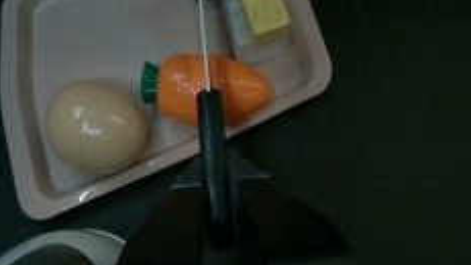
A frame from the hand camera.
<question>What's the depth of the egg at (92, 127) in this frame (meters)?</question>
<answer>Looks like 0.192 m.</answer>
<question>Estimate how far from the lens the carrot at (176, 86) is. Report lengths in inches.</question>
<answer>Roughly 8.1 in from the viewpoint.</answer>
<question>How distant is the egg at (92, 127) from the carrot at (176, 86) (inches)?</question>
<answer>Looks like 2.1 in.</answer>
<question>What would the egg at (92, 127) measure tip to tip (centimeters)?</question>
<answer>It comes to about 6.1 cm.</answer>
